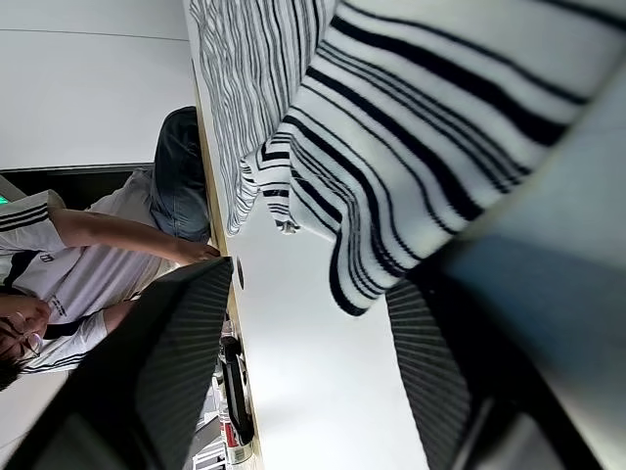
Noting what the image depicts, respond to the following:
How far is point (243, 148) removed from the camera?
9.17 inches

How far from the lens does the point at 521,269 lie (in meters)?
0.061

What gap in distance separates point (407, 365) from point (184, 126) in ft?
3.141

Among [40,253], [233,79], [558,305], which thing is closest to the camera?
[558,305]

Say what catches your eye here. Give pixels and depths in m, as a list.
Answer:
- striped sleeve cloth [421,126]: 0.074 m

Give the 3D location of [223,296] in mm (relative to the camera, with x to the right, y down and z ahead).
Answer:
(-28, 14, 91)

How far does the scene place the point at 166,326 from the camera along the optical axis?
0.204 ft

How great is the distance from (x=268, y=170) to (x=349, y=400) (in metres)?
0.126

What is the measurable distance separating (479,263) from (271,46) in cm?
14.9

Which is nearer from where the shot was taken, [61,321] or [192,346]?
[192,346]

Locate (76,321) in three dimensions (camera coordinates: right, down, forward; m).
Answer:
(-0.716, 0.213, 0.893)

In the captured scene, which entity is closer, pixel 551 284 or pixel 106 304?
pixel 551 284

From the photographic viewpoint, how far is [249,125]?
8.12 inches

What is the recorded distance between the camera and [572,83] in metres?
0.049

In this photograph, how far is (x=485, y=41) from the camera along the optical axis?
0.198ft

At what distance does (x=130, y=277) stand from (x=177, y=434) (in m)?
1.063

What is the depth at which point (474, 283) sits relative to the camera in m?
0.068

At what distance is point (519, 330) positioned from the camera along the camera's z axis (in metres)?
0.061
